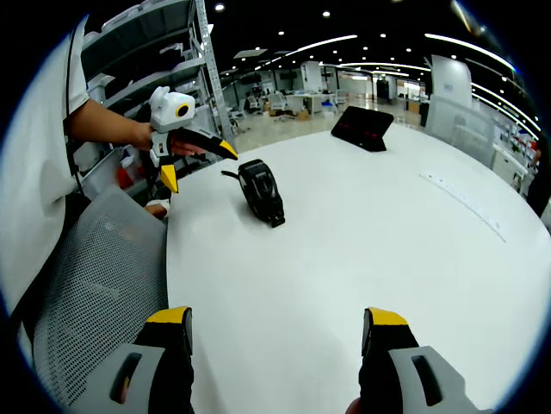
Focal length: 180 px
Which of point (274, 210) or point (361, 235) is the shorter distance from the camera?
A) point (274, 210) B) point (361, 235)
B

Estimate the distance between the camera and point (372, 196).
A) 0.141 meters B) 0.301 meters
B

point (430, 199) further from lens than point (396, 241)
A) Yes B) No
A

distance from camera to point (267, 90)?
A) 4.782 meters B) 2.107 meters C) 1.399 meters D) 3.174 meters
A

How far from the camera would you say point (211, 83) is?
A) 6.106 meters B) 1.472 meters C) 2.998 meters D) 0.722 meters
D

I'd like to know the distance between point (372, 196) and point (396, 241).
A) 0.111 meters B) 0.055 meters C) 0.028 meters D) 0.221 meters
A

